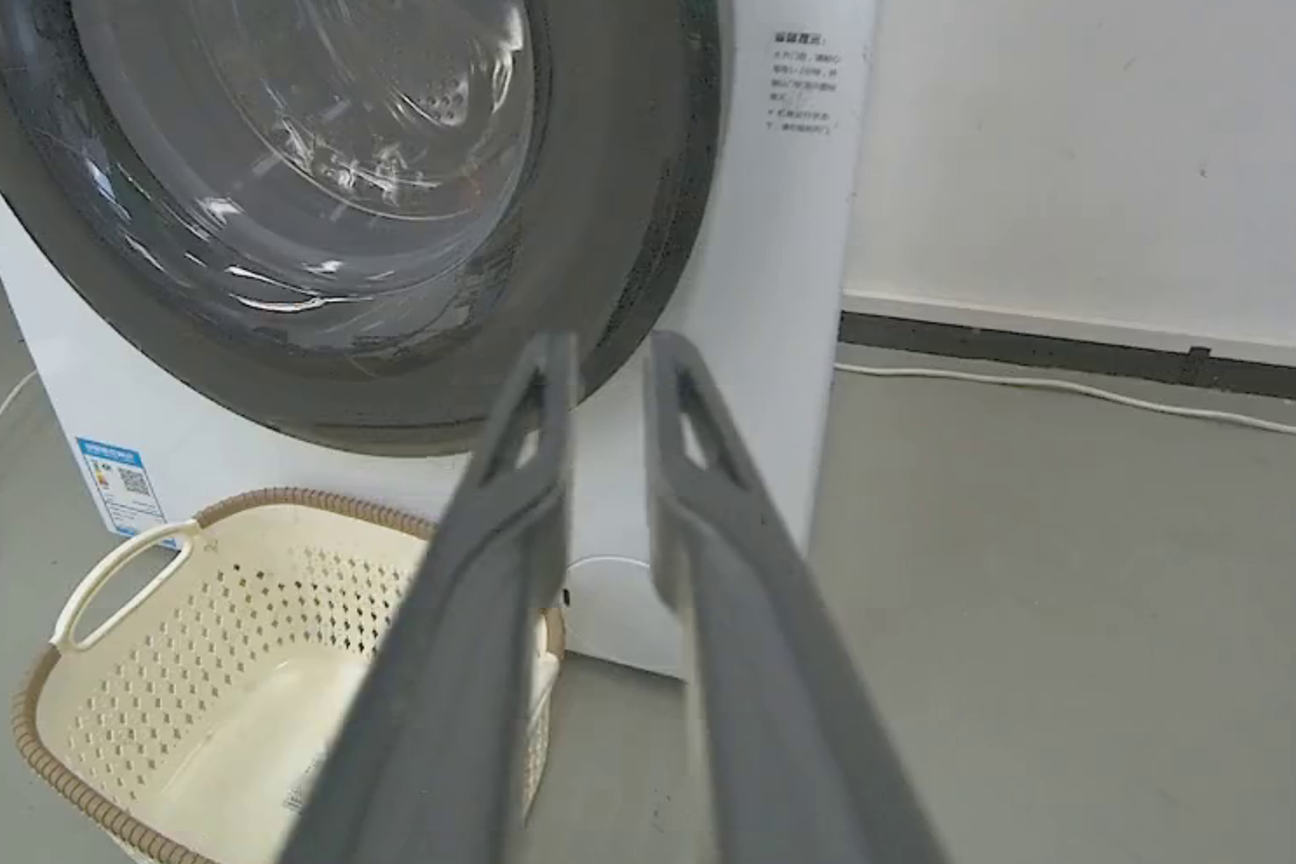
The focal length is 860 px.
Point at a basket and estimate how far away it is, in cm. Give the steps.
Location: (180, 709)
Opposite edges: (115, 842), (285, 489)
Size in pixels = sqrt((285 - 115)^2 + (842 - 489)^2) = 392 px
Real size ≈ 25.0 cm
Depth = focal length * real size / size in pixels = 860 * 25.0 / 392 = 54.8 cm
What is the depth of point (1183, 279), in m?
0.891
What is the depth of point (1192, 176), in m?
0.843
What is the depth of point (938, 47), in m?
0.862
